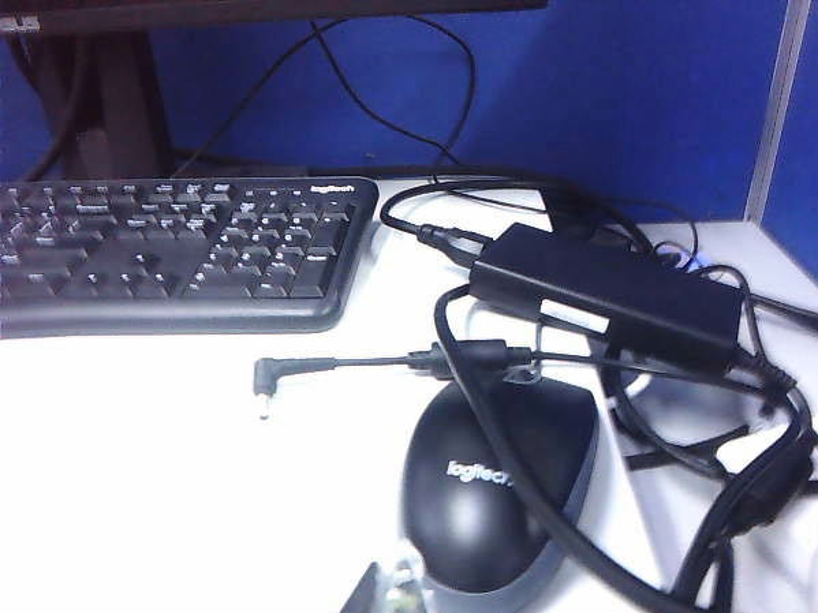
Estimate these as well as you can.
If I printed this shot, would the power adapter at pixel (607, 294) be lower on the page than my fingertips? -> no
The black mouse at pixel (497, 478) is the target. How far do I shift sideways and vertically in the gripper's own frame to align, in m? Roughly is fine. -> 0.02 meters to the right; 0.05 meters down
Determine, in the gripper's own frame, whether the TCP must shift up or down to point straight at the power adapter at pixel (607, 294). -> down
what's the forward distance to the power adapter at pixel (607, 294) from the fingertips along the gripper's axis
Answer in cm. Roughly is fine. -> 21 centimeters
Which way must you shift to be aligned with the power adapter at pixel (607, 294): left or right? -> right
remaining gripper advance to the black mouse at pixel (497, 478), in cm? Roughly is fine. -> 7 centimeters
